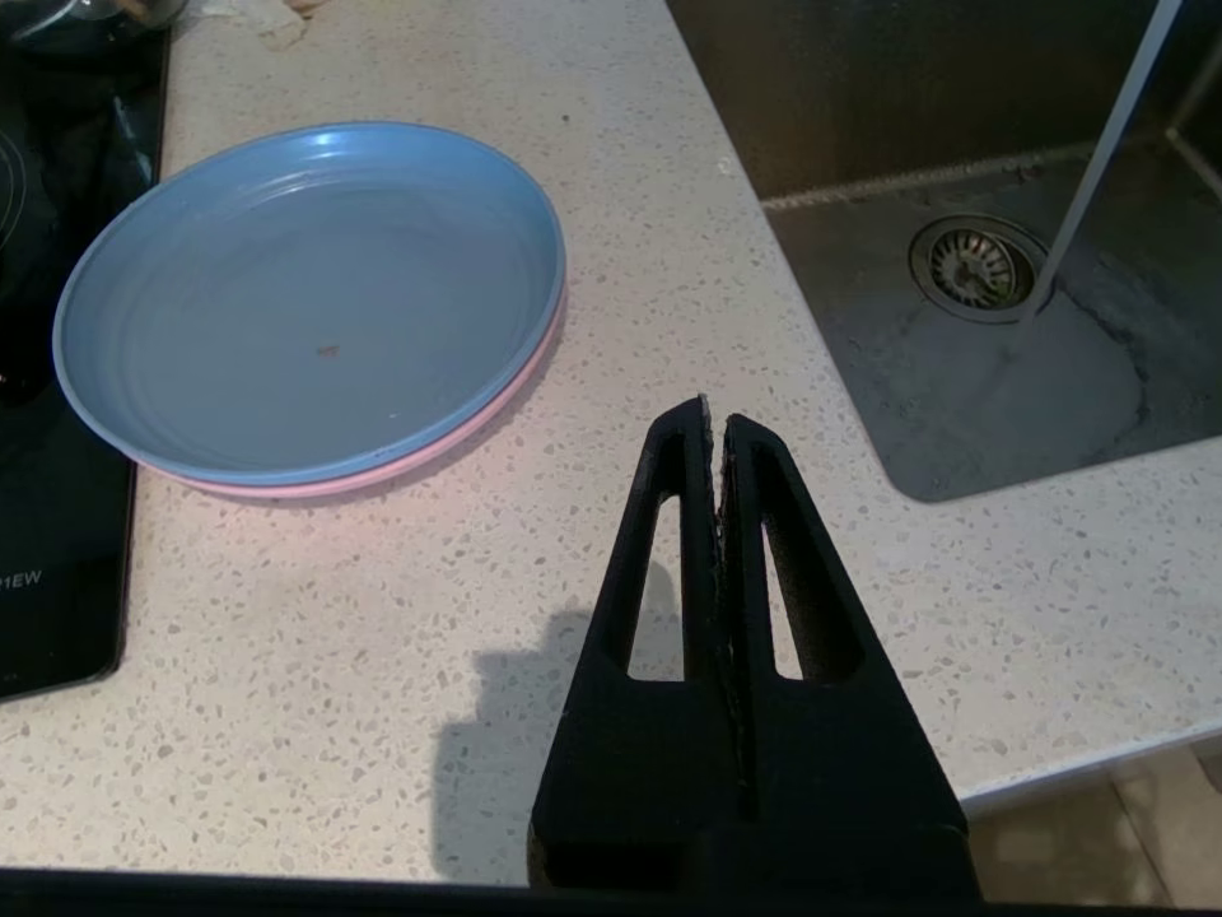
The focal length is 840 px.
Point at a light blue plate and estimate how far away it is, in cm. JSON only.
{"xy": [311, 297], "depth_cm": 34.2}
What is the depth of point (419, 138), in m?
0.37
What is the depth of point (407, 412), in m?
0.31
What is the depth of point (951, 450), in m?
0.59
